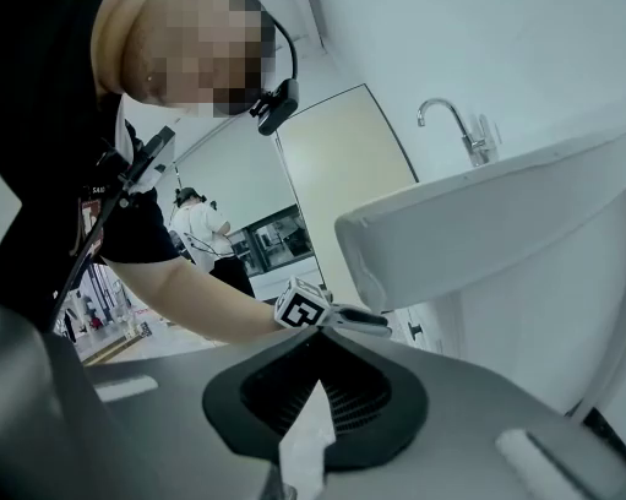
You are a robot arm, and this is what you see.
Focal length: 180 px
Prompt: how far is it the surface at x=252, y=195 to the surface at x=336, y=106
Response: 1.50 metres

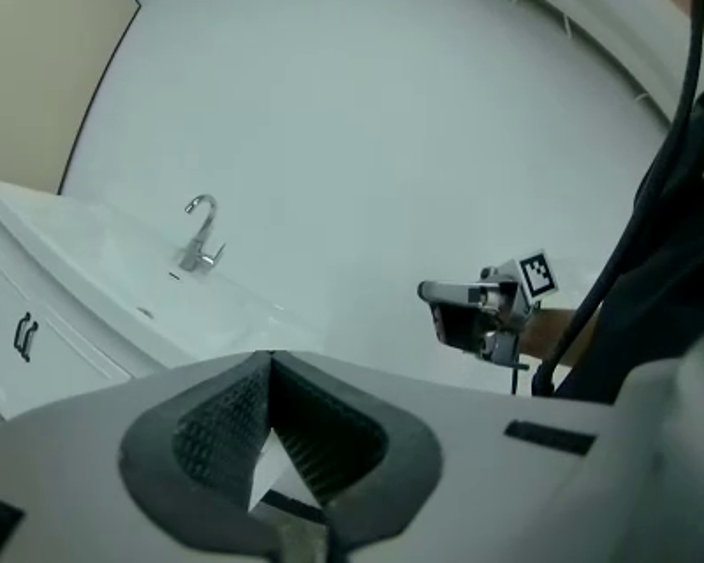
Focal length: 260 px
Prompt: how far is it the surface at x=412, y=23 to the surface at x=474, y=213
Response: 0.84 metres

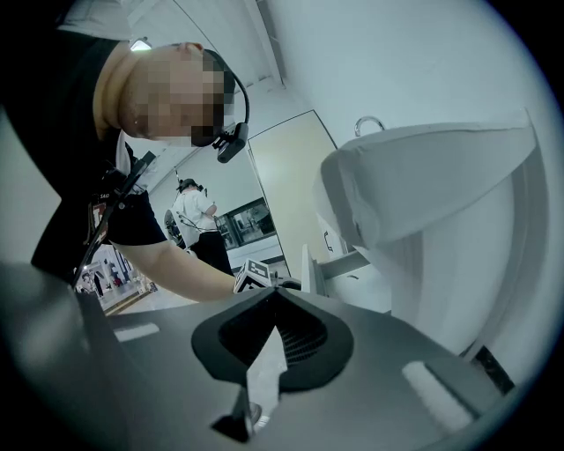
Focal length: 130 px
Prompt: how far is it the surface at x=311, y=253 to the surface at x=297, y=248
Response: 0.15 metres

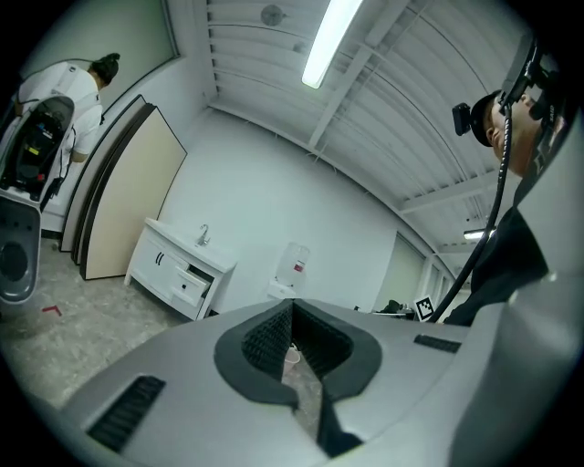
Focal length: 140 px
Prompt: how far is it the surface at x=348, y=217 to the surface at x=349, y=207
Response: 0.18 metres

